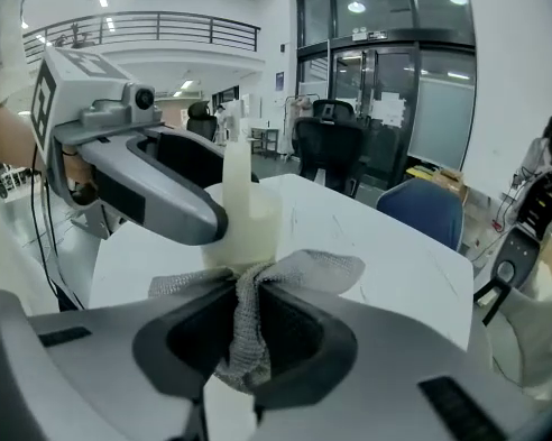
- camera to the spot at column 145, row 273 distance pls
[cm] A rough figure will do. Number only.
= 23
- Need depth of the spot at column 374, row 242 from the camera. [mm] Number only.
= 371
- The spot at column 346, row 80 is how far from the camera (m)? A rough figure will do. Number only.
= 2.48
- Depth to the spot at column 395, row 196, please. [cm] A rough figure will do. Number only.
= 79
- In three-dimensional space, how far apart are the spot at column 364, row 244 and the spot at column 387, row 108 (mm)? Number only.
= 3112
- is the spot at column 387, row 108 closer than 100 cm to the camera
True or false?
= false
